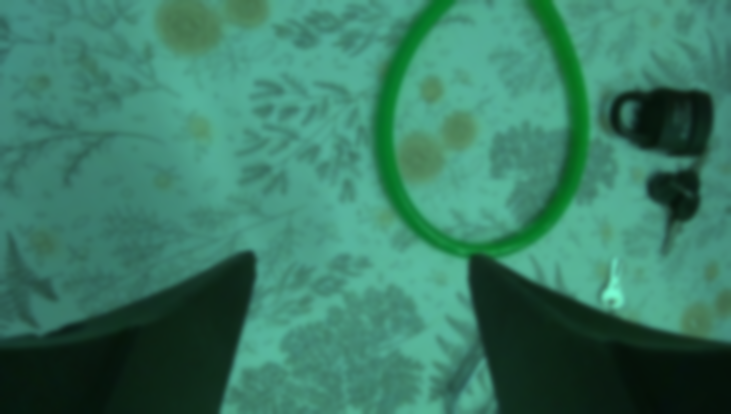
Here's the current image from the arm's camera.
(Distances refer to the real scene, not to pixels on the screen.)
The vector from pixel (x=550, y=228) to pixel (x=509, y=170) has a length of 2.3 in.
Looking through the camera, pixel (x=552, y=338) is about 3.2 in away.
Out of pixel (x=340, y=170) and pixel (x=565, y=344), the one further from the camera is pixel (x=340, y=170).
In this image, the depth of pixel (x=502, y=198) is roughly 11.9 in.
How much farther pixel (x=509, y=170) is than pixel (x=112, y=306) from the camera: 2.7 in.
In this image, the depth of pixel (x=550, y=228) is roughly 11.9 in.
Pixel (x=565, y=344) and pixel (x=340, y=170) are 8.2 in apart.
